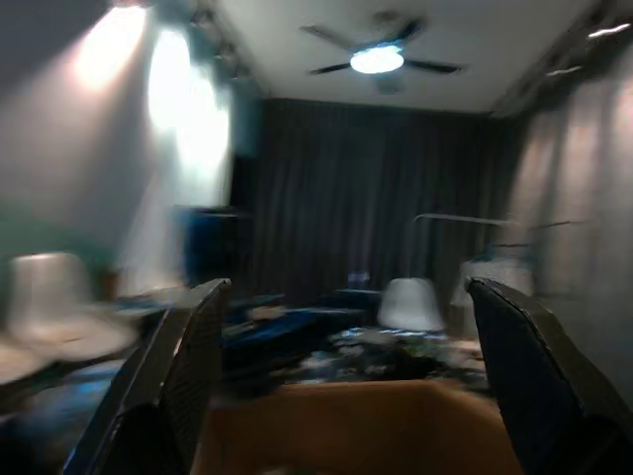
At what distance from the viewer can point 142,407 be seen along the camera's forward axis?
0.067m

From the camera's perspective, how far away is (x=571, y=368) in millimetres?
70

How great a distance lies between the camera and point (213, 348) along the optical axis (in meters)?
0.087

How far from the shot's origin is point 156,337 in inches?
2.97

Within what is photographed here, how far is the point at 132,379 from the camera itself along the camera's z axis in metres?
0.067

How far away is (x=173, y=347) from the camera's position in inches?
2.95

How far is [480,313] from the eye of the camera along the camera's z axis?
10.6 cm

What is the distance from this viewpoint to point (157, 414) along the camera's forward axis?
7.0 centimetres

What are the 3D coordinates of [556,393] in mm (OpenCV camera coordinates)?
(43, 29, 72)

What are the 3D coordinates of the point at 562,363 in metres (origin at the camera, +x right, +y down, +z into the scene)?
(0.043, 0.023, 0.071)

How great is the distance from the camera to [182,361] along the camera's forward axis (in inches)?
2.99
